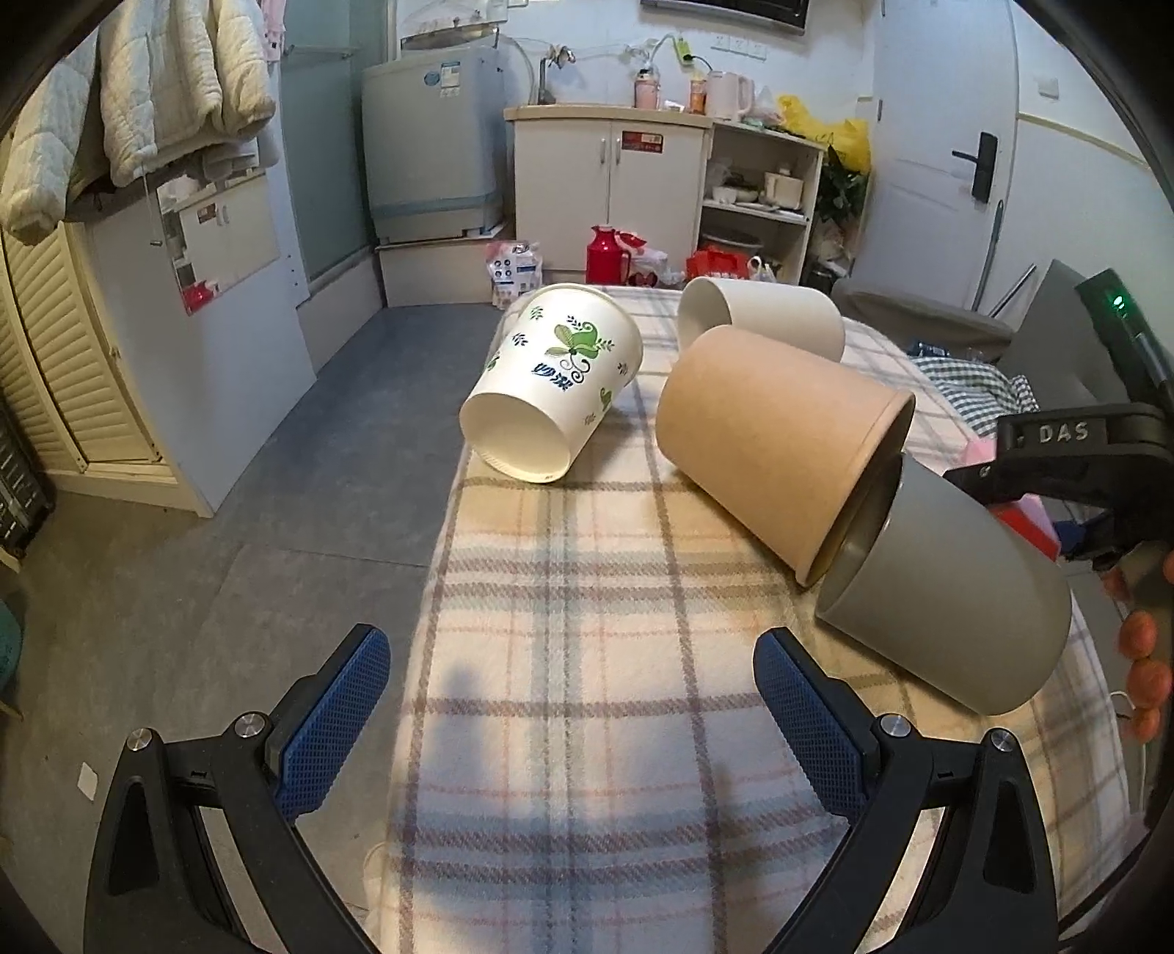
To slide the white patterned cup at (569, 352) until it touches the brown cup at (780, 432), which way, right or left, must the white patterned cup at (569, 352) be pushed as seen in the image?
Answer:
right
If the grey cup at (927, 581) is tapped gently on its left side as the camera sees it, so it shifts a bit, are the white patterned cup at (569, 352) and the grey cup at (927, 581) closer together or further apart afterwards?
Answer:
further apart
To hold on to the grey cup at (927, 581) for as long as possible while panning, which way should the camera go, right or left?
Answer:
right
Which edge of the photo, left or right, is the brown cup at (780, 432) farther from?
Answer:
left
